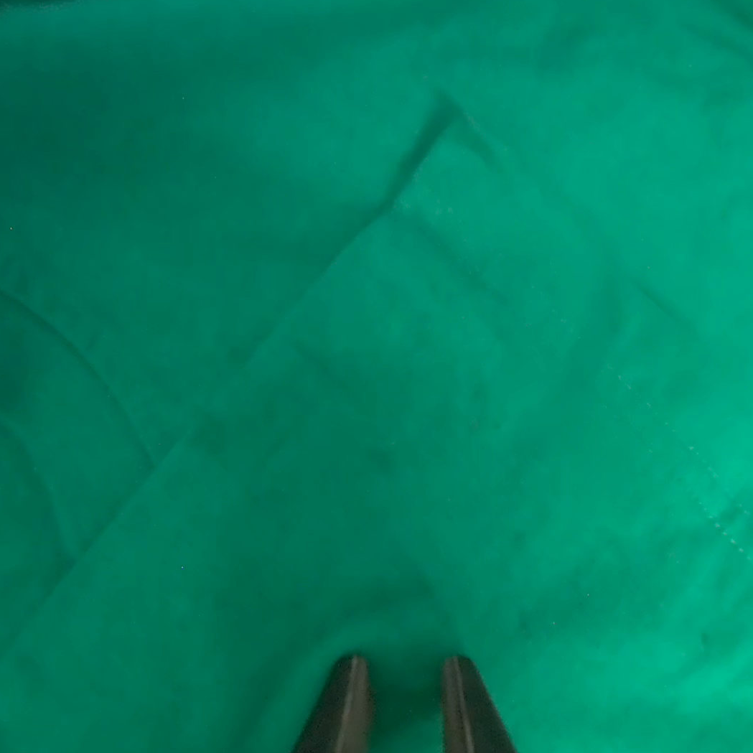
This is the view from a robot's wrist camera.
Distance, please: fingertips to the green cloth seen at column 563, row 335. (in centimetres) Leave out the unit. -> 7.3
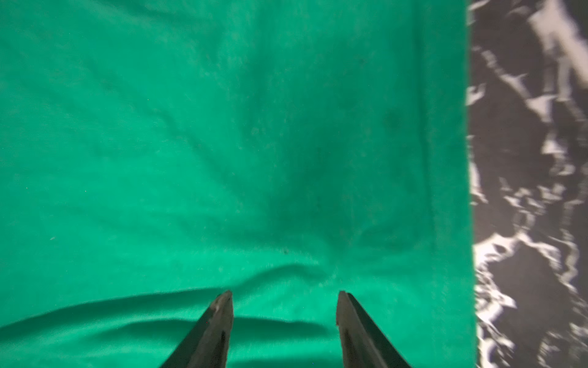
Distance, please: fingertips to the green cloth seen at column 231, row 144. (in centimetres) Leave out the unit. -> 8.2
